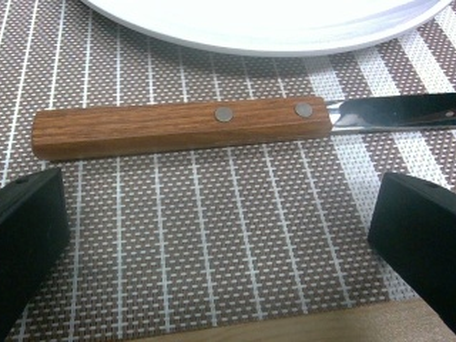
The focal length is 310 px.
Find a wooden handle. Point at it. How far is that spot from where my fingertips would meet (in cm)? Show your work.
Where the fingertips would meet: at (215, 191), depth ≈ 11.4 cm
Wooden handle: at (96, 131), depth ≈ 9.8 cm
Ahead = object depth - fingertip depth = 9.8 - 11.4 = -1.6 cm
Right of the fingertips ≈ -3.9 cm
Down from the fingertips ≈ -2.0 cm
Straight-line distance = √(ahead² + right² + down²) = √((-1.6)² + (-3.9)² + (-2.0)²) = 4.7 cm
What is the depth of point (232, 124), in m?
0.10
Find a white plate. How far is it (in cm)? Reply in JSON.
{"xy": [252, 27], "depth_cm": 13.1}
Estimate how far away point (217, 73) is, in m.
0.12
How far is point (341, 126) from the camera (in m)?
0.11
